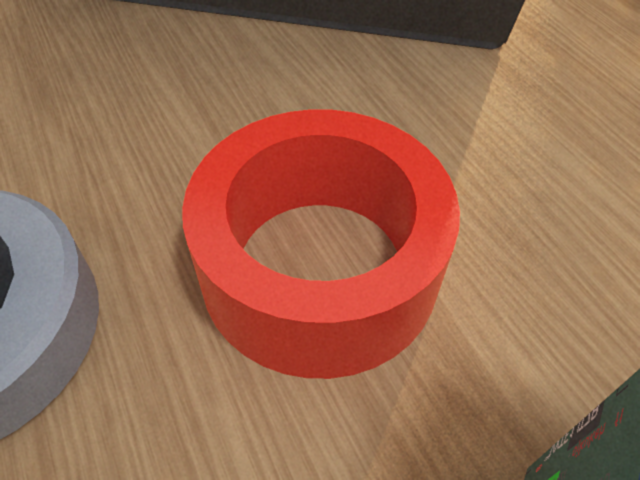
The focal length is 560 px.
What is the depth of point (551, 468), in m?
0.178
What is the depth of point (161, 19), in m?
0.383
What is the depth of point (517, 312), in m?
0.250
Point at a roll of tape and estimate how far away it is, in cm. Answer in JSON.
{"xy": [320, 175], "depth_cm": 26.8}
